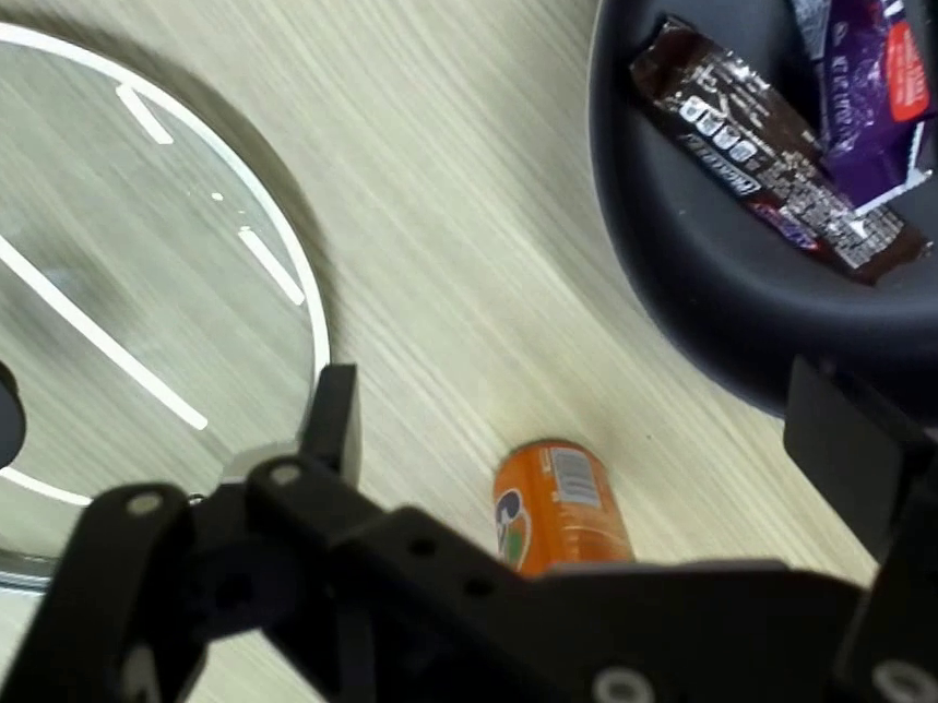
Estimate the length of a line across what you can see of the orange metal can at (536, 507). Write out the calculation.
Actual size ≈ 5.3 cm
Edges: (494, 514), (613, 496)
Apparent size = √((613 − 494)² + (514 − 496)²) = 120 px
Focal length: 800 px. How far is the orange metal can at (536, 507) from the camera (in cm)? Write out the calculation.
Distance = focal length × actual size ÷ apparent size = 800 × 5.3 ÷ 120 = 35.3 cm
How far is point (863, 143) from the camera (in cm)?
28.3
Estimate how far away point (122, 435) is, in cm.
38.0
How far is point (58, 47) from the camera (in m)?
0.299
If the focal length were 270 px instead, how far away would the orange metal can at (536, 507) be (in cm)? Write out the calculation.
Distance = focal length × actual size ÷ apparent size = 270 × 5.3 ÷ 120 = 11.9 cm
